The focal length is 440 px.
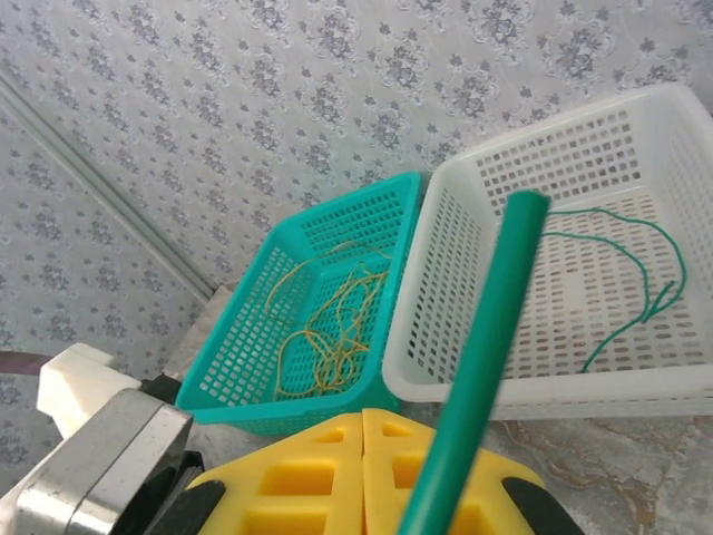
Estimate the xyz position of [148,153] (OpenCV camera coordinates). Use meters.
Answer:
(-0.352, -0.193, 0.728)

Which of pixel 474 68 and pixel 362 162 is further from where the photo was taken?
pixel 362 162

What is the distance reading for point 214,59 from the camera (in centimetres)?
57.0

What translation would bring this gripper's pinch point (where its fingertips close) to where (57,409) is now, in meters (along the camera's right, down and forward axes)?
(-0.089, 0.006, 0.033)

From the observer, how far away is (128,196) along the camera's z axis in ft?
2.69

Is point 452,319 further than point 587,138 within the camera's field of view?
No

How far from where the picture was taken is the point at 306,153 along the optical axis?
0.63m

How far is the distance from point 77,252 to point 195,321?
26.3 centimetres

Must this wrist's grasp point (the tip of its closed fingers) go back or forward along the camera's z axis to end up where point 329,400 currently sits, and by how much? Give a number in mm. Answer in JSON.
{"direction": "forward", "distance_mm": 260}

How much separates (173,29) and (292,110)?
0.18 m

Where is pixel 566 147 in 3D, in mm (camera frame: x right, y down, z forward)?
(237, -137, 492)

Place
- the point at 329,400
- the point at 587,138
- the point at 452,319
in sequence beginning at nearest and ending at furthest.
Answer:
the point at 329,400, the point at 452,319, the point at 587,138

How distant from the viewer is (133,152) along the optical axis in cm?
73.7

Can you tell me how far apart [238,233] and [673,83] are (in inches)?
26.13

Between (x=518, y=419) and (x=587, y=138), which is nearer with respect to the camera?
(x=518, y=419)

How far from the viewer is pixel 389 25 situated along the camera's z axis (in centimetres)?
47.7

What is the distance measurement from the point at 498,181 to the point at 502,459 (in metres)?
0.51

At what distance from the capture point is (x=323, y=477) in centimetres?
7.1

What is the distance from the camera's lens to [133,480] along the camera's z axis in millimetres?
107

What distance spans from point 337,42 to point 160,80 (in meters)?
0.28

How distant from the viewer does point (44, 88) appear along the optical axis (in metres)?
0.69

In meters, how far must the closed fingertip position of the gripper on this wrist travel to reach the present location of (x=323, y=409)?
0.27

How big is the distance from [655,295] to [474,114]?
0.28 m

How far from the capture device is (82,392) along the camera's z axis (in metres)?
0.13

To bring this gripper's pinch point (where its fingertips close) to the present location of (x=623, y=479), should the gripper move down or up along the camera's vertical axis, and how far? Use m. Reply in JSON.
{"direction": "down", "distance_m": 0.113}

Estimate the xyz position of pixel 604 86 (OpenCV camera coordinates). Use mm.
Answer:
(261, -192, 456)

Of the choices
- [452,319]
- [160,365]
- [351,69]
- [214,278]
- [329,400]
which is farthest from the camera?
[214,278]
